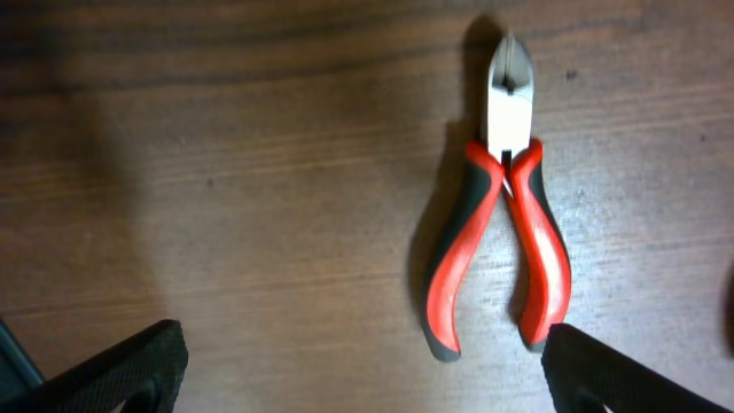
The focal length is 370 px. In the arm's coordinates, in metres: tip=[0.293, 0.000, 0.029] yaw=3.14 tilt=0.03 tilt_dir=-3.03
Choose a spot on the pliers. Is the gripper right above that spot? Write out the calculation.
Pliers: at (510, 147)
Going straight down, the gripper lands at: (360, 257)
Gap right in the image ≈ 0.042 m
Gap up in the image ≈ 0.043 m
Image right, in the arm's axes = (cos(yaw), sin(yaw)) = (cos(3.14), sin(3.14)) = (-1.000, 0.002)
Image up, in the arm's axes = (-sin(yaw), cos(yaw)) = (-0.002, -1.000)
Move = gap right × image right + gap up × image up = 0.042 × (-1.000, 0.002) + 0.043 × (-0.002, -1.000) = (-0.042, -0.043) m
New position = tip + move = (0.293, 0.000) + (-0.042, -0.043) = (0.251, -0.043) m
Distance to move = √((-0.042)² + (-0.043)²) = 0.060 m
Lined up (within 0.02 m)? 0.060 ≥ 0.02, so no
